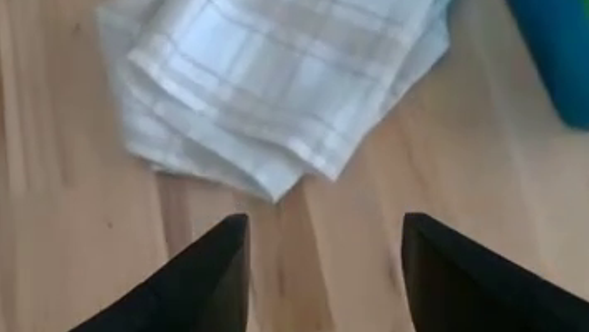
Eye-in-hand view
Which one's nearer, the spot at pixel (x=554, y=311) or the spot at pixel (x=543, y=53)? Format: JSON
Answer: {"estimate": "spot at pixel (x=554, y=311)"}
Next, the distance between the spot at pixel (x=553, y=145) and the spot at pixel (x=382, y=253). In cm, please. Format: JSON
Answer: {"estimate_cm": 13.3}
Could you work out the distance between the spot at pixel (x=554, y=311) and the spot at pixel (x=543, y=53)? In cm, please. Format: JSON
Answer: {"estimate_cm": 32.0}
